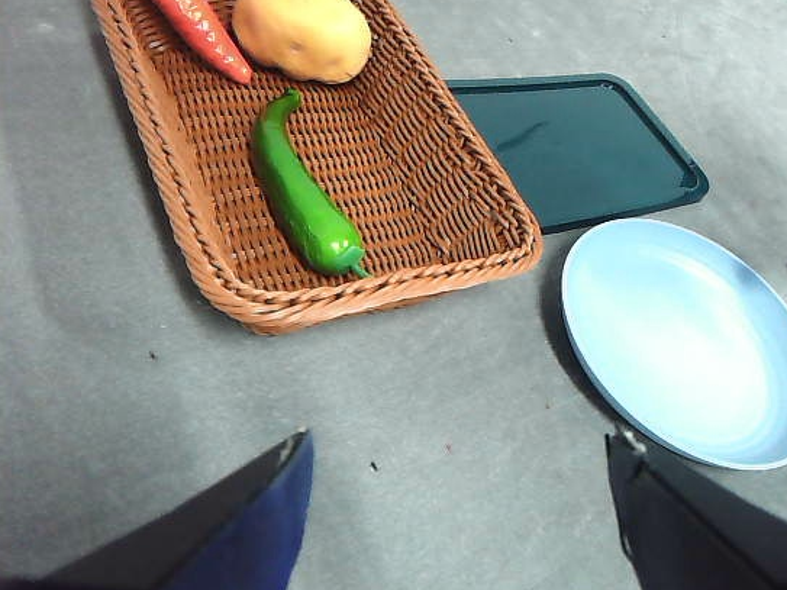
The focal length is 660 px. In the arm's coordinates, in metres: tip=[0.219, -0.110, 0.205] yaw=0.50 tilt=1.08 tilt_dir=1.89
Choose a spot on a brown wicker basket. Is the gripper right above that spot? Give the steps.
Brown wicker basket: pixel (454, 155)
Where the gripper would land: below the picture
Gap right in the picture ≈ 0.038 m
Gap up in the picture ≈ 0.284 m
Picture right, in the arm's axes = (cos(yaw), sin(yaw)) = (cos(0.50), sin(0.50)) = (0.878, 0.479)
Picture up, in the arm's axes = (-sin(yaw), cos(yaw)) = (-0.479, 0.878)
Move = gap right × picture right + gap up × picture up = 0.038 × (0.878, 0.479) + 0.284 × (-0.479, 0.878) = (-0.103, 0.268) m
Goal = tip + move = (0.219, -0.110) + (-0.103, 0.268) = (0.116, 0.158) m
Length of the move = √((-0.103)² + 0.268²) = 0.287 m
Lined up (within 0.02 m)? 0.287 ≥ 0.02, so no
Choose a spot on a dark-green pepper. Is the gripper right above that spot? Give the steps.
Dark-green pepper: pixel (300, 194)
Where the gripper would land: below the picture
Gap right in the picture ≈ -0.049 m
Gap up in the picture ≈ 0.222 m
Picture right, in the arm's axes = (cos(yaw), sin(yaw)) = (cos(0.50), sin(0.50)) = (0.878, 0.479)
Picture up, in the arm's axes = (-sin(yaw), cos(yaw)) = (-0.479, 0.878)
Move = gap right × picture right + gap up × picture up = -0.049 × (0.878, 0.479) + 0.222 × (-0.479, 0.878) = (-0.149, 0.171) m
Goal = tip + move = (0.219, -0.110) + (-0.149, 0.171) = (0.070, 0.061) m
Length of the move = √((-0.149)² + 0.171²) = 0.227 m
Lined up (within 0.02 m)? 0.227 ≥ 0.02, so no
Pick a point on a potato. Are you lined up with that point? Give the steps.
Potato: pixel (303, 25)
Where the gripper would land: below the picture
Gap right in the picture ≈ -0.069 m
Gap up in the picture ≈ 0.350 m
Picture right, in the arm's axes = (cos(yaw), sin(yaw)) = (cos(0.50), sin(0.50)) = (0.878, 0.479)
Picture up, in the arm's axes = (-sin(yaw), cos(yaw)) = (-0.479, 0.878)
Move = gap right × picture right + gap up × picture up = -0.069 × (0.878, 0.479) + 0.350 × (-0.479, 0.878) = (-0.228, 0.274) m
Goal = tip + move = (0.219, -0.110) + (-0.228, 0.274) = (-0.009, 0.164) m
Length of the move = √((-0.228)² + 0.274²) = 0.356 m
Lined up (within 0.02 m)? 0.356 ≥ 0.02, so no
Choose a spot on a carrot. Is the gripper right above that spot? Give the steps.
Carrot: pixel (187, 10)
Where the gripper would land: below the picture
Gap right in the picture ≈ -0.137 m
Gap up in the picture ≈ 0.339 m
Picture right, in the arm's axes = (cos(yaw), sin(yaw)) = (cos(0.50), sin(0.50)) = (0.878, 0.479)
Picture up, in the arm's axes = (-sin(yaw), cos(yaw)) = (-0.479, 0.878)
Move = gap right × picture right + gap up × picture up = -0.137 × (0.878, 0.479) + 0.339 × (-0.479, 0.878) = (-0.283, 0.232) m
Goal = tip + move = (0.219, -0.110) + (-0.283, 0.232) = (-0.064, 0.122) m
Length of the move = √((-0.283)² + 0.232²) = 0.366 m
Lined up (within 0.02 m)? 0.366 ≥ 0.02, so no
